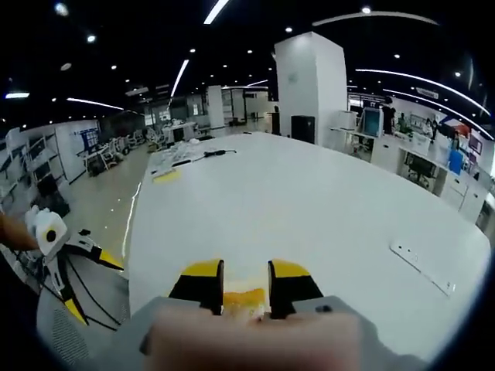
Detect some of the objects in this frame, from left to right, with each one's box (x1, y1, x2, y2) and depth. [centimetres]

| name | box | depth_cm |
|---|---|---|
| white desk | [129, 133, 490, 361] | 41.5 |
| yellow sticky note | [153, 170, 180, 183] | 78.1 |
| black speaker | [292, 116, 316, 144] | 242.9 |
| computer monitor | [362, 107, 383, 137] | 153.3 |

